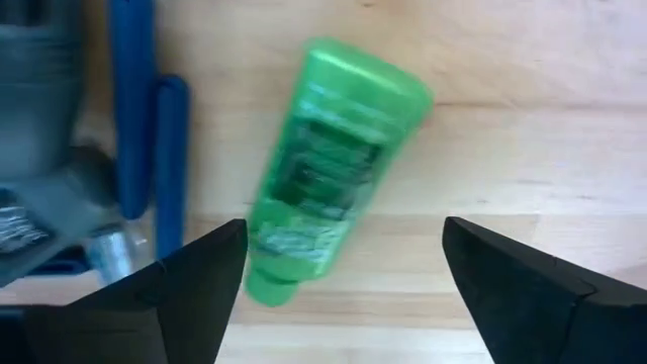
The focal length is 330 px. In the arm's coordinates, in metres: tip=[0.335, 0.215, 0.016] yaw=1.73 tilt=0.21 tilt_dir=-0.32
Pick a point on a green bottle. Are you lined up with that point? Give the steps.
Green bottle: at (334, 173)
Going straight down, the gripper lands at: (354, 227)
Error right in the image ≈ -0.007 m
Error up in the image ≈ 0.021 m
Image right, in the arm's axes = (cos(yaw), sin(yaw)) = (cos(1.73), sin(1.73)) = (-0.159, 0.987)
Image up, in the arm's axes = (-sin(yaw), cos(yaw)) = (-0.987, -0.159)
Move = error right × image right + error up × image up = -0.007 × (-0.159, 0.987) + 0.021 × (-0.987, -0.159) = (-0.020, -0.010) m
New position = tip + move = (0.335, 0.215) + (-0.020, -0.010) = (0.315, 0.205) m
Length of the move = √((-0.020)² + (-0.010)²) = 0.022 m
Lined up (within 0.02 m)? 0.022 ≥ 0.02, so no
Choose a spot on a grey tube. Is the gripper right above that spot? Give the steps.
Grey tube: at (41, 202)
Going straight down, the gripper lands at: (354, 227)
Error right in the image ≈ -0.107 m
Error up in the image ≈ 0.007 m
Image right, in the arm's axes = (cos(yaw), sin(yaw)) = (cos(1.73), sin(1.73)) = (-0.159, 0.987)
Image up, in the arm's axes = (-sin(yaw), cos(yaw)) = (-0.987, -0.159)
Move = error right × image right + error up × image up = -0.107 × (-0.159, 0.987) + 0.007 × (-0.987, -0.159) = (0.010, -0.107) m
New position = tip + move = (0.335, 0.215) + (0.010, -0.107) = (0.345, 0.108) m
Length of the move = √(0.010² + (-0.107)²) = 0.107 m
Lined up (within 0.02 m)? 0.107 ≥ 0.02, so no
